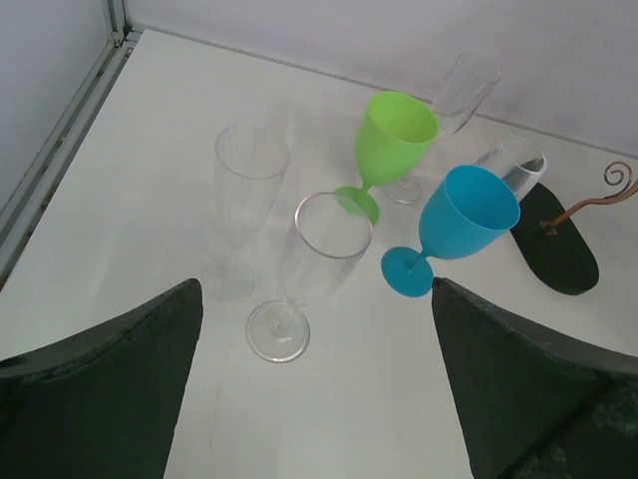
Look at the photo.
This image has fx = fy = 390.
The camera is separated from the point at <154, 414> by 4.1 in.
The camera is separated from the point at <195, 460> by 13.5 in.
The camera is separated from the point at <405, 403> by 16.5 in.
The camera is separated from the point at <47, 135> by 20.8 in.
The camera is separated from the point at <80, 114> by 22.3 in.
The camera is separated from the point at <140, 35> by 26.1 in.
